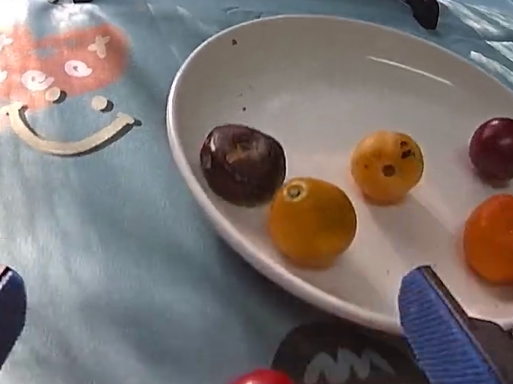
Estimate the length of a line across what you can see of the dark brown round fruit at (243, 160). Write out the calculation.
Real size: about 3.8 cm
Edge pixels: (224, 199), (258, 131)
Size in the image = sqrt((258 - 224)^2 + (199 - 131)^2) = 76 px
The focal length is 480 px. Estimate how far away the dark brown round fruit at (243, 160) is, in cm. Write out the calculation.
Depth = focal length * real size / size in the image = 480 * 3.8 / 76 = 24.0 cm
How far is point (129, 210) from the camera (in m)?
0.231
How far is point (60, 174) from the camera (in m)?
0.243
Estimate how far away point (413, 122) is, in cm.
30.8
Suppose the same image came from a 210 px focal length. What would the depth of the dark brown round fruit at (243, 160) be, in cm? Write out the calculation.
Depth = focal length * real size / size in the image = 210 * 3.8 / 76 = 10.5 cm
